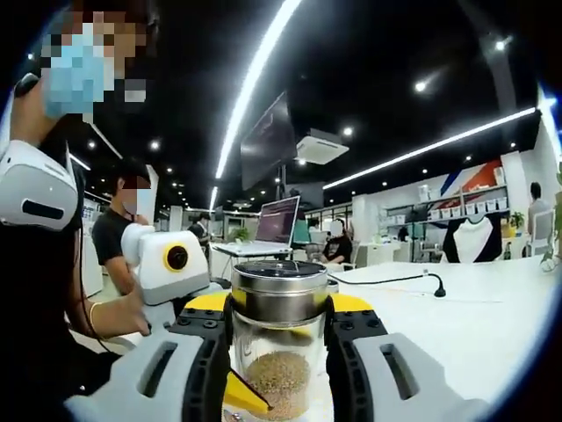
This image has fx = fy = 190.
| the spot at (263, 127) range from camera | 0.93 m. |
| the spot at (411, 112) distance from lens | 2.24 m. |
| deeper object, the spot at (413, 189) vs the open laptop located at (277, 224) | The spot at (413, 189). |
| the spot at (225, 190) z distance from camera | 5.55 m. |
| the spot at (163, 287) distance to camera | 0.13 m. |
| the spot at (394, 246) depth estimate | 3.17 m. |
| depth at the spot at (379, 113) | 2.49 m. |
